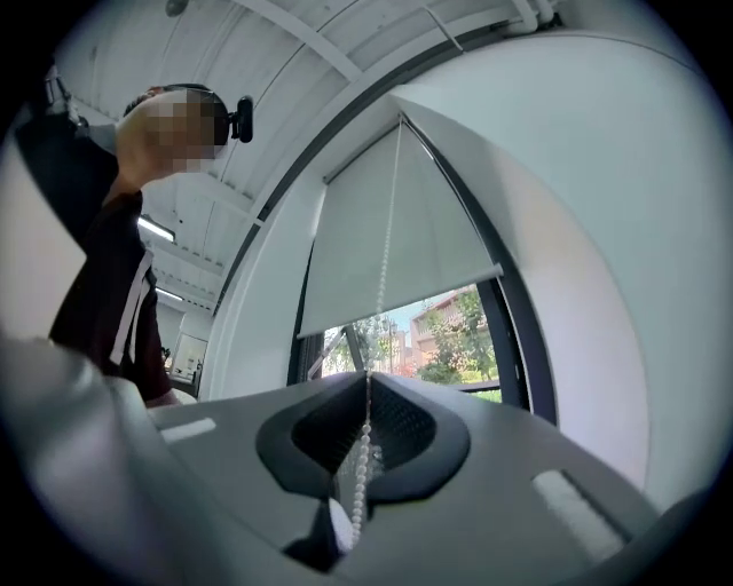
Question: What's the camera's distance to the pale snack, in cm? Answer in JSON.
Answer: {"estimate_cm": null}

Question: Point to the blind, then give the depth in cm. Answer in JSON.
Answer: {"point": [395, 252], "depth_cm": 50.2}

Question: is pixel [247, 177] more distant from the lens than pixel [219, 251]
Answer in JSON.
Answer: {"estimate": false}

